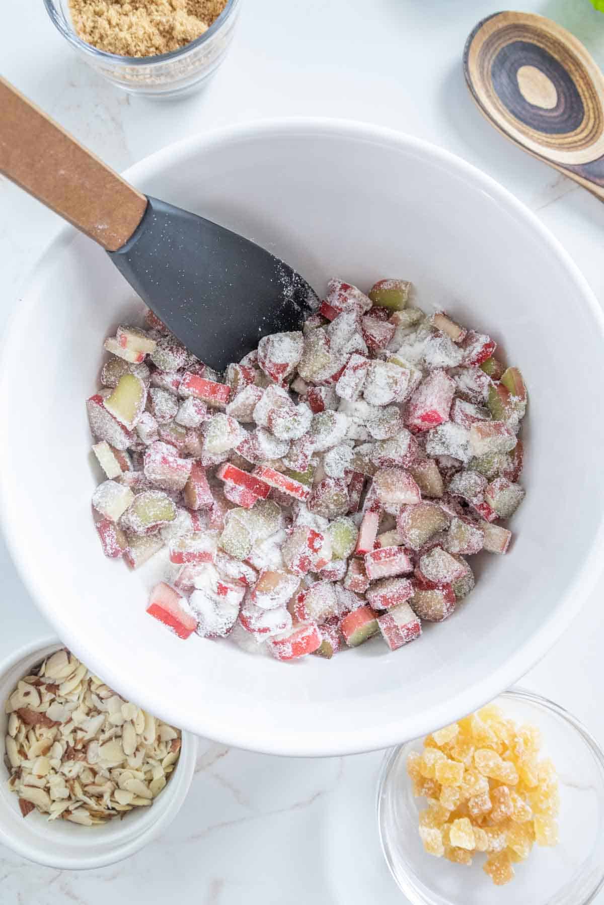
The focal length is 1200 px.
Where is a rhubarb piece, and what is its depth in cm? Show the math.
Location: (430, 402)
Endpoints: (414, 427), (446, 375)
Size in the image = √((446 − 414)² + (427 − 375)²) = 61 px
True size ≈ 2.6 cm
Depth = focal length × true size / size in the image = 1200 × 2.6 / 61 = 51.1 cm
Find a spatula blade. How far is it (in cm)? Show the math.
Location: (211, 284)
Endpoints: (130, 239), (296, 330)
Size in the image = √((296 − 130)² + (330 − 239)²) = 189 px
True size ≈ 8.1 cm
Depth = focal length × true size / size in the image = 1200 × 8.1 / 189 = 51.4 cm
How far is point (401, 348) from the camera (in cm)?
54.2
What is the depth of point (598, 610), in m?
0.594
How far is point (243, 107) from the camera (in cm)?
59.0
